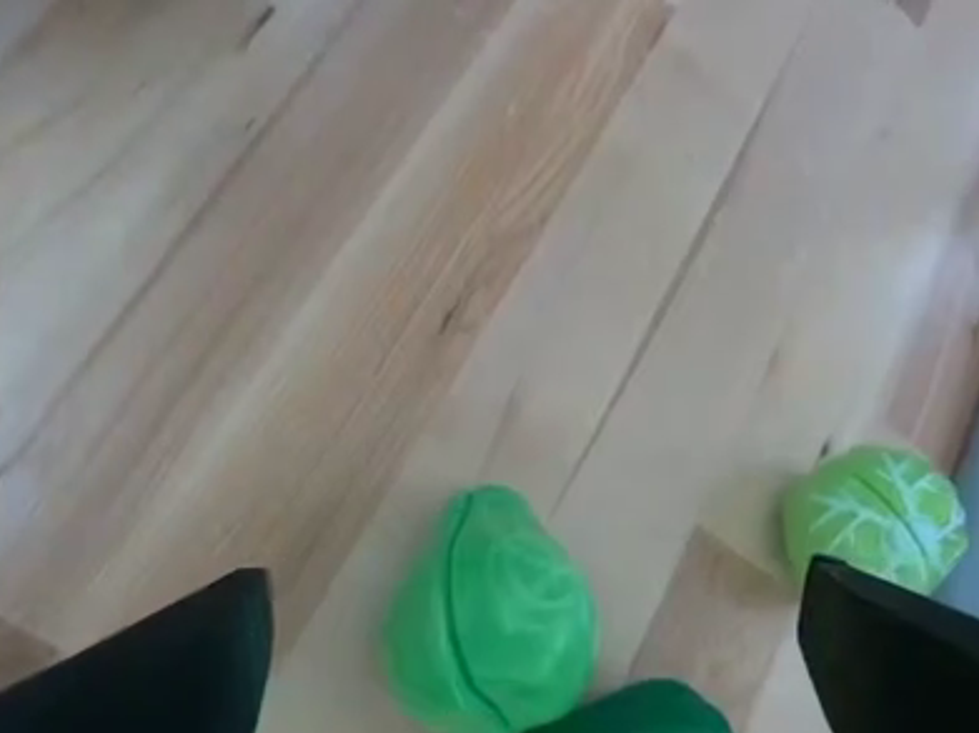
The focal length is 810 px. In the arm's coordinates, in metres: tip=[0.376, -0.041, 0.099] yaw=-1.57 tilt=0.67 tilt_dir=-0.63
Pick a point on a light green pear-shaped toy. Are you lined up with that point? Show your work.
Light green pear-shaped toy: at (489, 636)
Where the gripper would land if lowered straight down: (323, 603)
Error right in the picture ≈ 0.024 m
Error up in the picture ≈ -0.007 m
Picture right, in the arm's axes = (cos(yaw), sin(yaw)) = (cos(-1.57), sin(-1.57)) = (0.001, -1.000)
Picture up, in the arm's axes = (-sin(yaw), cos(yaw)) = (1.000, 0.001)
Move = error right · picture right + error up · picture up = 0.024 · (0.001, -1.000) + (-0.007) · (1.000, 0.001) = (-0.007, -0.024) m
New position = tip + move = (0.376, -0.041) + (-0.007, -0.024) = (0.369, -0.065) m
Distance to move = √((-0.007)² + (-0.024)²) = 0.025 m
Lined up (within 0.02 m)? 0.025 ≥ 0.02, so no
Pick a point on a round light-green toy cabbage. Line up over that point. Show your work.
Round light-green toy cabbage: at (875, 514)
Where the gripper would land if lowered straight down: (323, 603)
Error right in the picture ≈ 0.144 m
Error up in the picture ≈ 0.024 m
Picture right, in the arm's axes = (cos(yaw), sin(yaw)) = (cos(-1.57), sin(-1.57)) = (0.001, -1.000)
Picture up, in the arm's axes = (-sin(yaw), cos(yaw)) = (1.000, 0.001)
Move = error right · picture right + error up · picture up = 0.144 · (0.001, -1.000) + 0.024 · (1.000, 0.001) = (0.024, -0.144) m
New position = tip + move = (0.376, -0.041) + (0.024, -0.144) = (0.400, -0.185) m
Distance to move = √(0.024² + (-0.144)²) = 0.146 m
Lined up already (within 0.02 m)? 0.146 ≥ 0.02, so no
